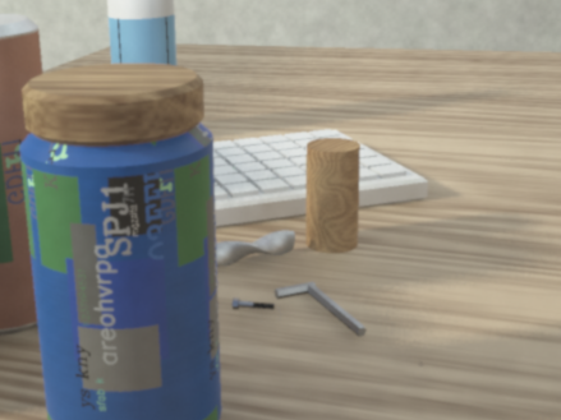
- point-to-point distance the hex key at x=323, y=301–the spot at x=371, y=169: 0.167 meters.
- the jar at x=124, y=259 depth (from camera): 0.261 meters.
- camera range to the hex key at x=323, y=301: 0.405 meters.
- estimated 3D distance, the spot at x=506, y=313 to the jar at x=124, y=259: 0.205 meters.
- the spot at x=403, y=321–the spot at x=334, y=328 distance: 0.031 meters.
